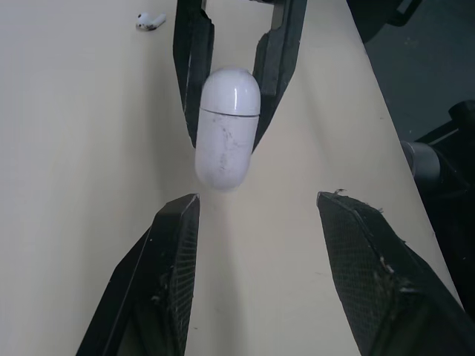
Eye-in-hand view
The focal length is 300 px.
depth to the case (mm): 96
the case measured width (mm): 20
